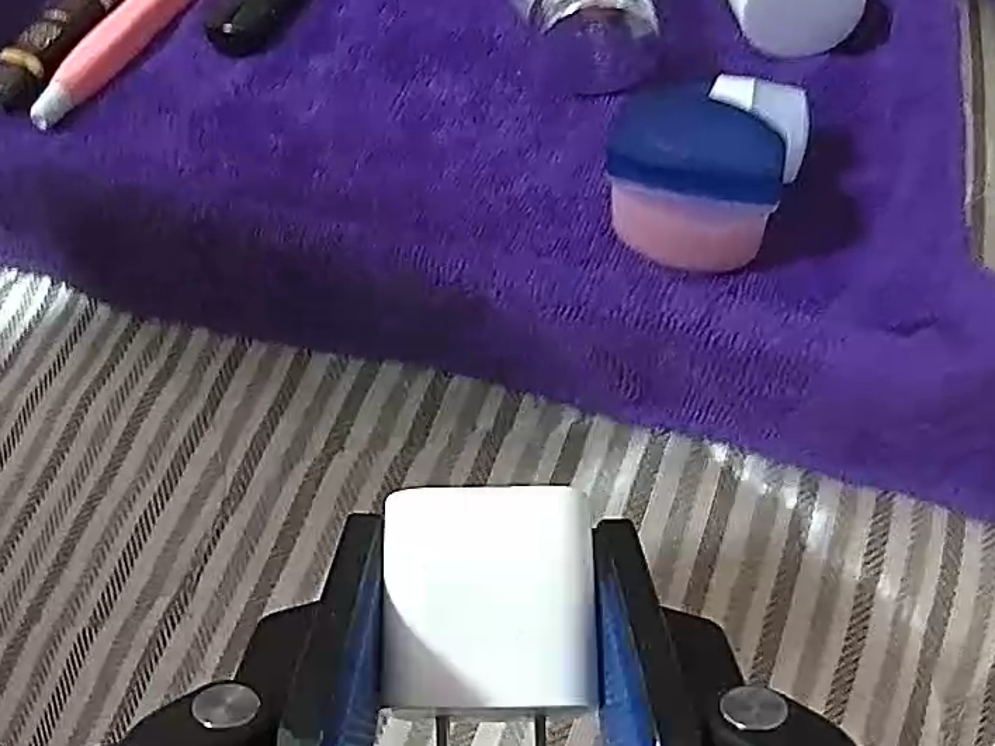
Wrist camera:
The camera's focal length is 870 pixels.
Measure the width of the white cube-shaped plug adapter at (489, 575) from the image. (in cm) Around 2.4 centimetres.
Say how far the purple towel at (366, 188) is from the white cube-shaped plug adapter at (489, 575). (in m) Around 0.133 metres.
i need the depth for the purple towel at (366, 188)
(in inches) Around 8.3 inches.
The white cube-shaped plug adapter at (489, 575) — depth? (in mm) Around 96 millimetres.
